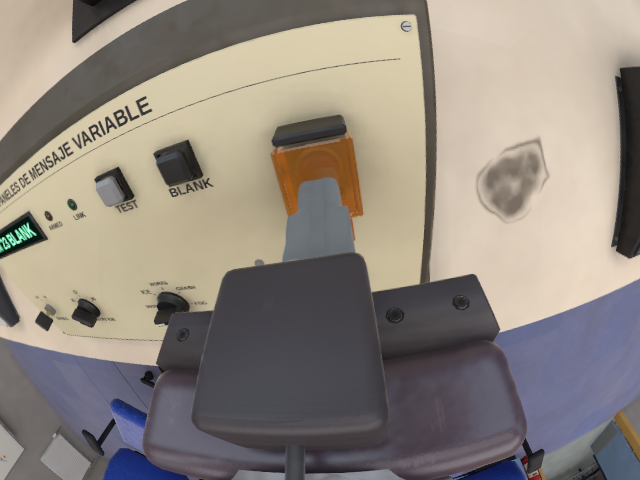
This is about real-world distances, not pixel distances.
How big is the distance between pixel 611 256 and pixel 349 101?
0.502 metres

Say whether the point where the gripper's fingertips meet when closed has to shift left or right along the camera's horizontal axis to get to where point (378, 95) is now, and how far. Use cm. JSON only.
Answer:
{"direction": "right", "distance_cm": 3.2}

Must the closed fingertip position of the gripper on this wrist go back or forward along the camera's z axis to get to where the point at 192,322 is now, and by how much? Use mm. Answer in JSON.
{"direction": "back", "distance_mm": 79}

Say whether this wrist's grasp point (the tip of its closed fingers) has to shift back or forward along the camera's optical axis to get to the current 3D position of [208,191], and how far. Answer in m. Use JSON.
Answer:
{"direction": "forward", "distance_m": 0.027}

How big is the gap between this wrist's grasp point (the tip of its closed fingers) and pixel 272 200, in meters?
0.048

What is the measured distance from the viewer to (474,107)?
245 mm

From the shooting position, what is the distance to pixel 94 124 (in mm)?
142

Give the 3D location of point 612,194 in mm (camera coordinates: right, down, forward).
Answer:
(438, -68, 256)

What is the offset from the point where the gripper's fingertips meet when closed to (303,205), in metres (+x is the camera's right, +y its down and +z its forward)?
(-0.009, 0.006, -0.026)

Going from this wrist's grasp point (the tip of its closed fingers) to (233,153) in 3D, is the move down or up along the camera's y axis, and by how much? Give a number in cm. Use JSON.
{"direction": "up", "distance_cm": 3.2}

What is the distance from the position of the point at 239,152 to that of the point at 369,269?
14.0cm

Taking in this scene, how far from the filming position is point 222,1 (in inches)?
4.46

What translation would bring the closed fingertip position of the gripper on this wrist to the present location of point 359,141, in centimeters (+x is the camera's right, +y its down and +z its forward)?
(2.3, -3.8, 0.6)

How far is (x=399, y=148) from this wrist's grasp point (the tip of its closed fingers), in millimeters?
60

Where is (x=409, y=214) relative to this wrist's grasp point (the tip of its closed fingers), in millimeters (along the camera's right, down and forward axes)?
(64, 4, 42)

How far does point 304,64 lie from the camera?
13.2cm

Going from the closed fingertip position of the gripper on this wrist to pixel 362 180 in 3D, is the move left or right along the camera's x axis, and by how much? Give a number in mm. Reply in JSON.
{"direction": "right", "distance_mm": 27}

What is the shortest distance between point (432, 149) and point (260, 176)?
0.376 ft

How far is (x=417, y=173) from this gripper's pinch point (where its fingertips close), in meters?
0.070

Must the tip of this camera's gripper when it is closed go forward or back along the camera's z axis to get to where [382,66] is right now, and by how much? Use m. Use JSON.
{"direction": "back", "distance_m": 0.024}
